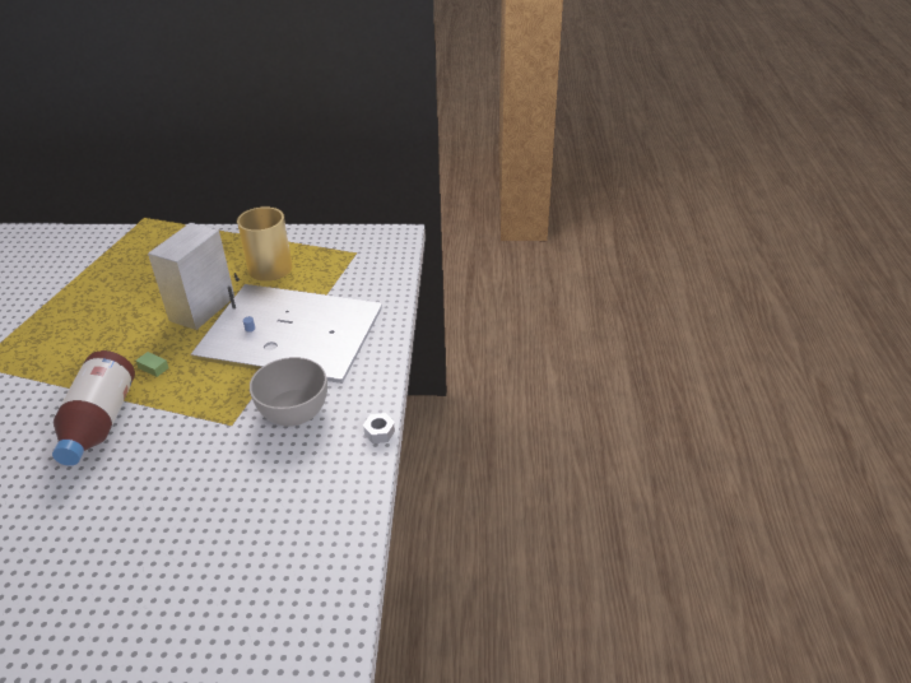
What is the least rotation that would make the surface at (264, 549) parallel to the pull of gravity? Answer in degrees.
about 90°

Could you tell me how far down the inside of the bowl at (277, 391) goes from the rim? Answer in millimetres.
about 42 millimeters

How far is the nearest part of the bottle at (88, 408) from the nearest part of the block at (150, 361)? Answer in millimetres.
about 25 millimeters

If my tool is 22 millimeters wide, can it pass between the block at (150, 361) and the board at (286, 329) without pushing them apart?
yes

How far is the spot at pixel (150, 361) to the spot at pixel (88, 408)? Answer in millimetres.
about 141 millimeters

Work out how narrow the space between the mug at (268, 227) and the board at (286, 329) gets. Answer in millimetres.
about 23 millimeters

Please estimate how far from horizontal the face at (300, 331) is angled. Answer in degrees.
about 0°

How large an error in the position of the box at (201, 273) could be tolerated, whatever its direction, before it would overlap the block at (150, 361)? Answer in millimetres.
about 76 millimeters

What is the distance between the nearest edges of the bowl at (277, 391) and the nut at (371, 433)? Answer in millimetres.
about 58 millimeters

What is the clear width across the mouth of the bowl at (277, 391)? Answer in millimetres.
about 88 millimeters

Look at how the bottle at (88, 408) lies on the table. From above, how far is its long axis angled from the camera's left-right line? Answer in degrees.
about 90°

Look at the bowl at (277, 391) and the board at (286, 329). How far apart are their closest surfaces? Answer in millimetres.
about 23 millimeters

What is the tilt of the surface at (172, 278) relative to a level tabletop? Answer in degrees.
about 90°

